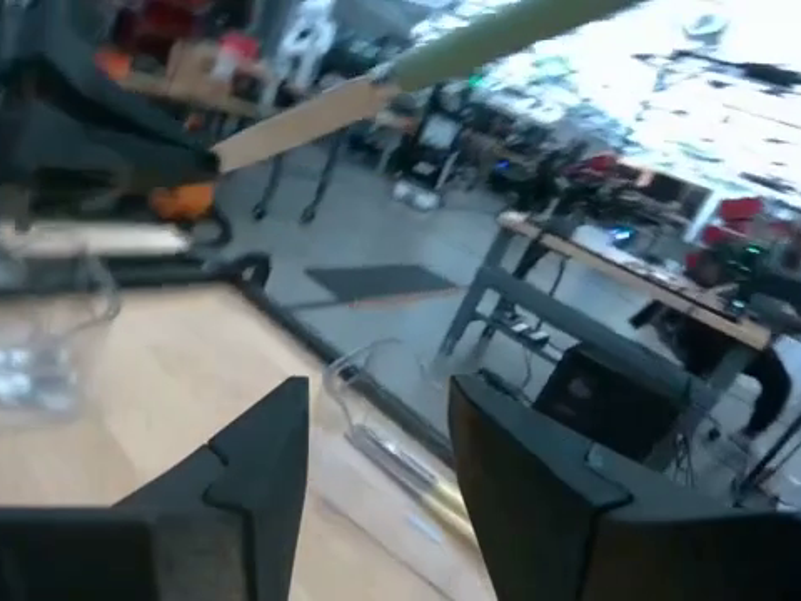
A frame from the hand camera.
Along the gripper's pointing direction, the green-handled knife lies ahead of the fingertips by 6 cm.
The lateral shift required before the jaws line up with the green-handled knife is 3 cm right.
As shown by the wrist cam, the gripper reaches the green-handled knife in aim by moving up.
